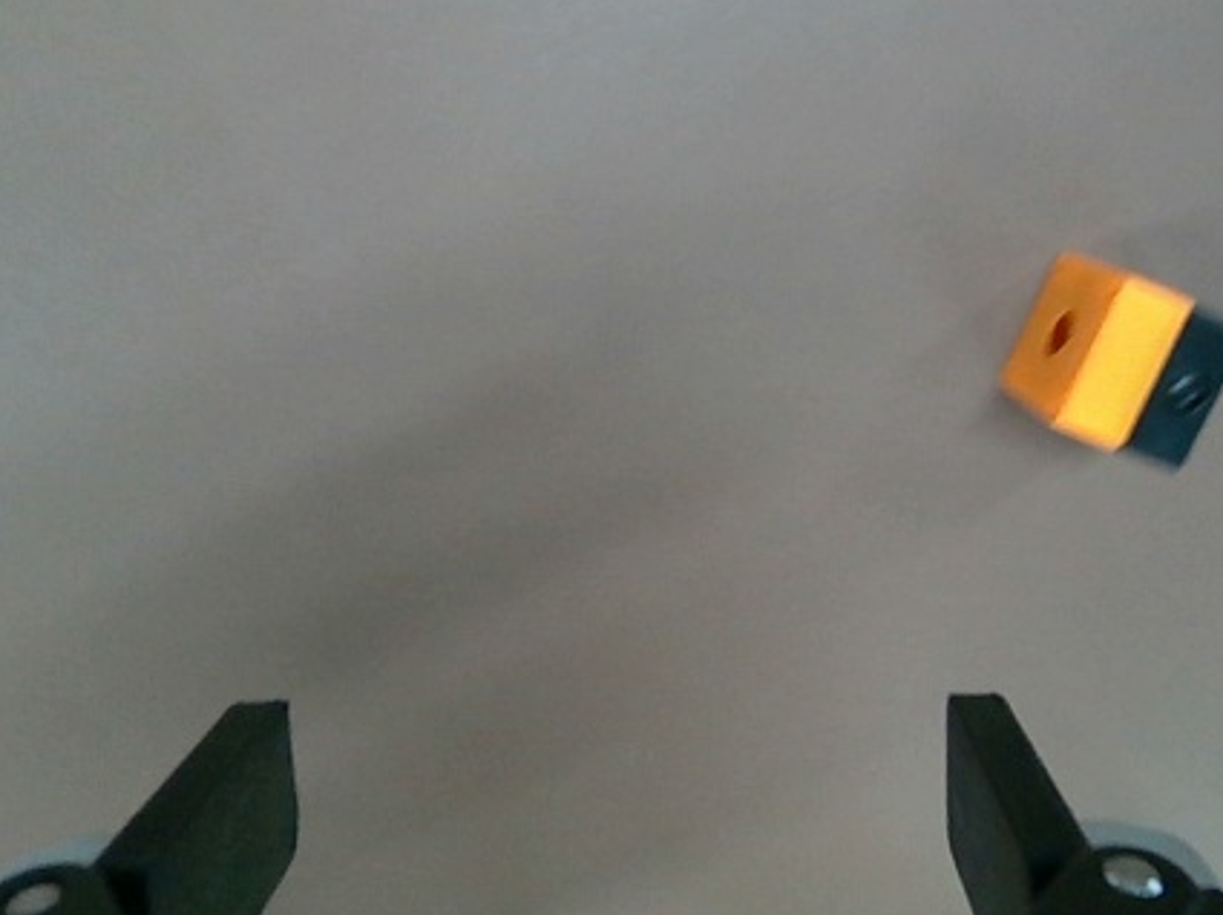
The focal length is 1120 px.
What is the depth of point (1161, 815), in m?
0.622
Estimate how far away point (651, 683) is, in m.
0.580
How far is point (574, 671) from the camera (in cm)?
57.4
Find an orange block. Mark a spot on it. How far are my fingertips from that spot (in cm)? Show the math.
Where the fingertips would meet: at (621, 718), depth: about 16.4 cm
Orange block: at (1100, 335), depth: about 48.1 cm
Ahead = object depth - fingertip depth = 48.1 - 16.4 = 31.7 cm
Right of the fingertips: about 18.7 cm
Down from the fingertips: about -5.0 cm
Straight-line distance = sqrt(ahead^2 + right^2 + down^2) = sqrt(31.7^2 + 18.7^2 + (-5.0)^2) = 37.1 cm
